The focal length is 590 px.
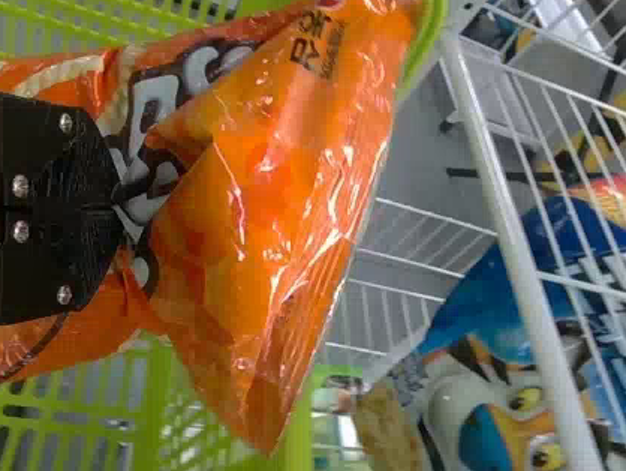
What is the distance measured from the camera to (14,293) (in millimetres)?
132

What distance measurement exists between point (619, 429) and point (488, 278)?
0.438ft

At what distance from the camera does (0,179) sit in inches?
4.91

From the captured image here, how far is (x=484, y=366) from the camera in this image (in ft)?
1.389

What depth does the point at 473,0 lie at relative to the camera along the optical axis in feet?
1.132

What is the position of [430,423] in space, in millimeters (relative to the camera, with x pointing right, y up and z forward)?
(85, -136, 433)

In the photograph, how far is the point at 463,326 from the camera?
44.7 centimetres

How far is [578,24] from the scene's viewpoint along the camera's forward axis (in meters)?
1.754

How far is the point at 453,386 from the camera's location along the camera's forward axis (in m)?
0.430

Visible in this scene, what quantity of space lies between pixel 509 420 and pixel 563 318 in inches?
3.03

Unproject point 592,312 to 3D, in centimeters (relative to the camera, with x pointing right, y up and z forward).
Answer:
(18.0, -5.0, 37.9)

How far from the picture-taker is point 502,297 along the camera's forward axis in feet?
1.393

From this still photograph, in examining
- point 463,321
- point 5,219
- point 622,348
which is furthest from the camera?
point 463,321

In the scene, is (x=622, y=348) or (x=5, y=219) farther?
(x=622, y=348)

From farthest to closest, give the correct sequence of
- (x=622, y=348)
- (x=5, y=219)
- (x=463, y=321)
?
(x=463, y=321)
(x=622, y=348)
(x=5, y=219)

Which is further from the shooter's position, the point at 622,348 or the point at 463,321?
the point at 463,321

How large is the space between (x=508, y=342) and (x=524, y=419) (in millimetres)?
51

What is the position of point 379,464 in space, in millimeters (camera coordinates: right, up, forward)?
(52, -180, 472)

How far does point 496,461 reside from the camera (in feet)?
1.291

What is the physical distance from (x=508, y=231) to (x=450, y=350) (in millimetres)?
198

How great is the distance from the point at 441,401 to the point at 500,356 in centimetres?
5.5

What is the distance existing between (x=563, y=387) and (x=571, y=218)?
200 millimetres
